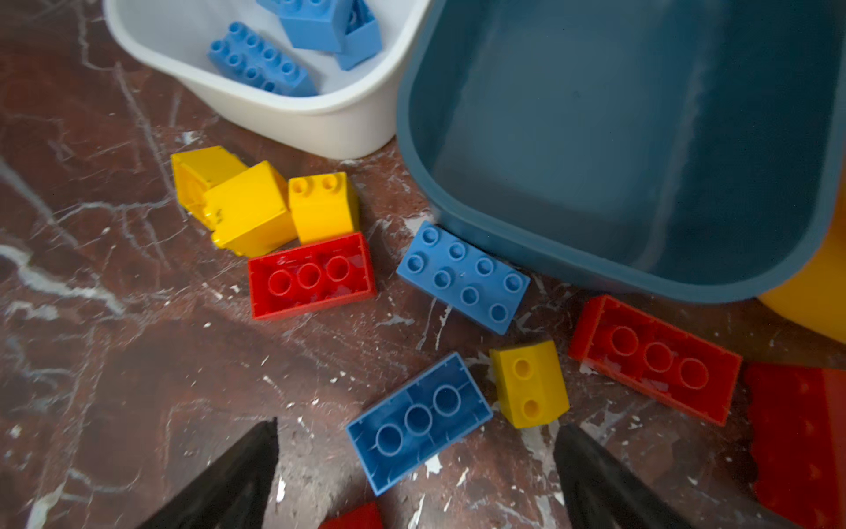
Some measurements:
the teal tub @ column 549, row 256 lateral side relative to the gripper - Right.
closer object to fingertips the upturned red brick @ column 311, row 274 vs the small yellow brick @ column 532, row 384 - The small yellow brick.
closer object to fingertips the upturned blue brick @ column 419, row 424 vs the studs-up blue brick @ column 461, row 276 - The upturned blue brick.
fingertip advance needed to reach the teal tub @ column 549, row 256 - 0.038 metres.
